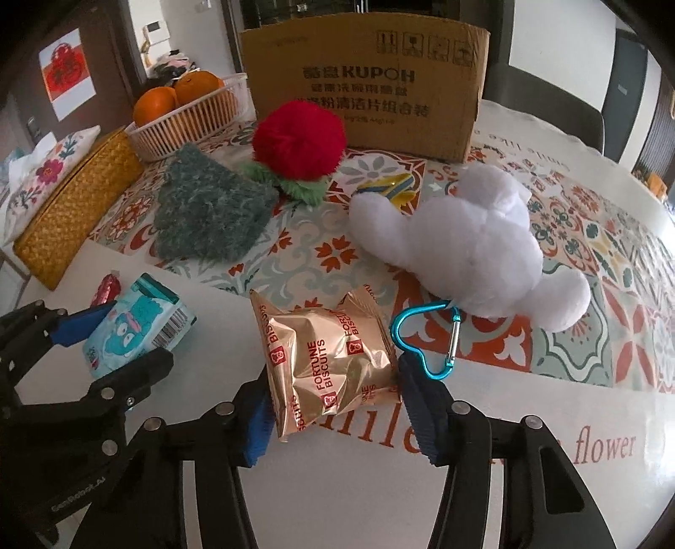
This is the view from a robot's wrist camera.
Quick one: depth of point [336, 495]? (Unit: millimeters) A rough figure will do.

The camera sees point [336, 495] at a depth of 96 millimeters.

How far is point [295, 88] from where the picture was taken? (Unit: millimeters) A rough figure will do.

The camera depth at point [295, 88] is 195 millimeters.

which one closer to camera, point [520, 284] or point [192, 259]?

Between point [192, 259] and point [520, 284], the nearer to the camera turns out to be point [520, 284].

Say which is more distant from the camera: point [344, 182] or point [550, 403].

Between point [344, 182] and point [550, 403], the greater distance from the camera belongs to point [344, 182].

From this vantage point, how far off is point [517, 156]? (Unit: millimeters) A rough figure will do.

The range from the camera to point [517, 156] is 251 millimeters.

